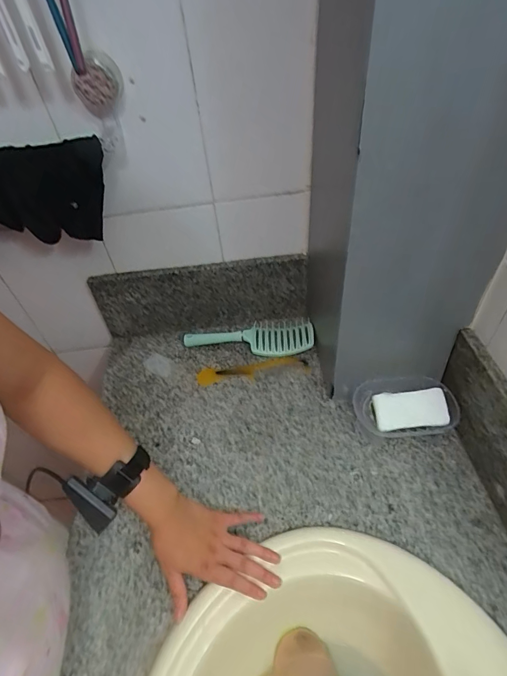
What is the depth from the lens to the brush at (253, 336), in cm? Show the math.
Edges: (183, 344), (314, 336)
True span across the view: about 26.0 cm
Apparent span = sqrt((314 - 183)^2 + (344 - 336)^2) = 131 px
Focal length: about 380 px
Distance = focal length * true span / apparent span = 380 * 26.0 / 131 = 75.4 cm
